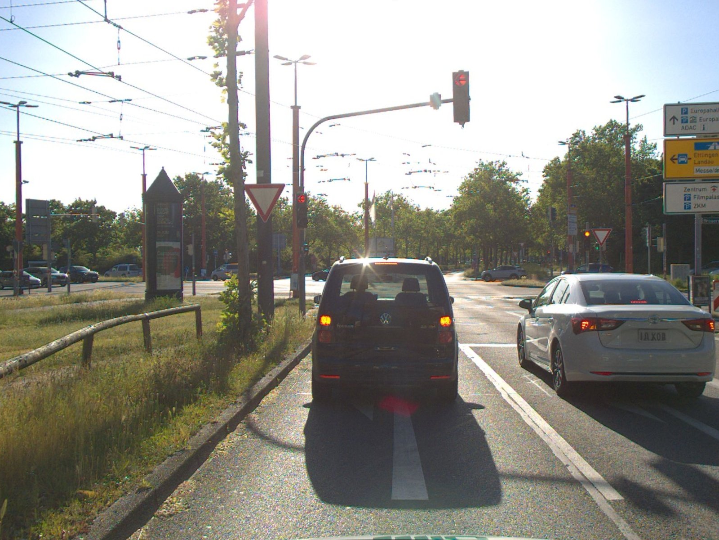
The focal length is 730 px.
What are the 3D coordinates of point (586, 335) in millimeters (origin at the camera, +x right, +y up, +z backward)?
(2617, -721, -8254)

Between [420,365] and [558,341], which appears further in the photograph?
[558,341]

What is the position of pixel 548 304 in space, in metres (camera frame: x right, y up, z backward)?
(2.67, -0.47, -10.18)

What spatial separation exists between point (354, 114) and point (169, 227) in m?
14.8

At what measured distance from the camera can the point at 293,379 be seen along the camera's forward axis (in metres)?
10.2

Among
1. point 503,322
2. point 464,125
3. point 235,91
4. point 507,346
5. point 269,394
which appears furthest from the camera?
point 503,322

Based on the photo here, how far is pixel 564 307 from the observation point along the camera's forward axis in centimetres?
918

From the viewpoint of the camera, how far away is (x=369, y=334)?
7.60 metres

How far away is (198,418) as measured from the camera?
6727mm

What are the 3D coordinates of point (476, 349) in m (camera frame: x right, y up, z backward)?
(2.22, -1.45, -13.73)

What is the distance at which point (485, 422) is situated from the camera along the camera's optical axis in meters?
7.44

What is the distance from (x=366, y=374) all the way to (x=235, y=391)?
1.48 m

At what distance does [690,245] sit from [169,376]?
2903 inches

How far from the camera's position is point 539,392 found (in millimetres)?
9103

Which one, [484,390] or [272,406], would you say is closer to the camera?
[272,406]

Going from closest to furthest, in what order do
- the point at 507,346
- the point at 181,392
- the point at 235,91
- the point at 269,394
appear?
the point at 181,392 → the point at 269,394 → the point at 235,91 → the point at 507,346

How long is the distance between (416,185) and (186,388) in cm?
2934

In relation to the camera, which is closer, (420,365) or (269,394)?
(420,365)

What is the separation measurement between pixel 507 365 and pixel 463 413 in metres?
4.06

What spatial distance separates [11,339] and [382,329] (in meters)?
9.67

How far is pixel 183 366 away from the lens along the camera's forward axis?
9081mm

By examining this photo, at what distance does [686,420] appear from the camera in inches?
289

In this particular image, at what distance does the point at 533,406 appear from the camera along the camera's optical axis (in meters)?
8.08
